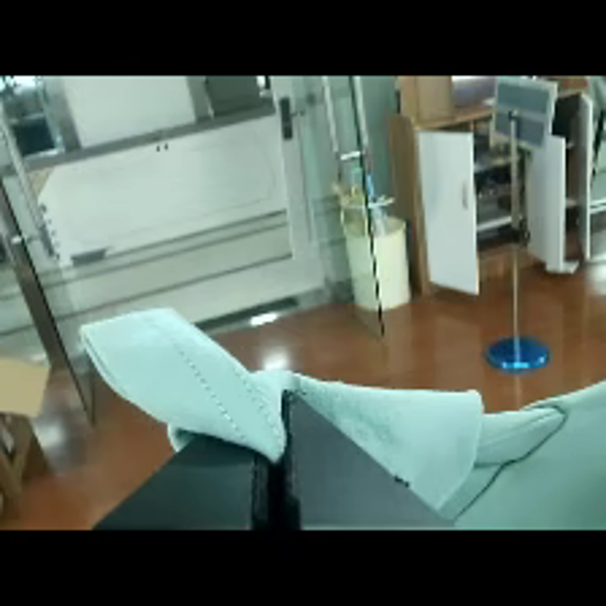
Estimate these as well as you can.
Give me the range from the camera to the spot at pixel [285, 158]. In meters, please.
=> ~2.445 m.
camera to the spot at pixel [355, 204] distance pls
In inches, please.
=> ~99.4 in.
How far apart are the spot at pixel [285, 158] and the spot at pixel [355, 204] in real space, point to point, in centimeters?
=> ~32.7 cm.
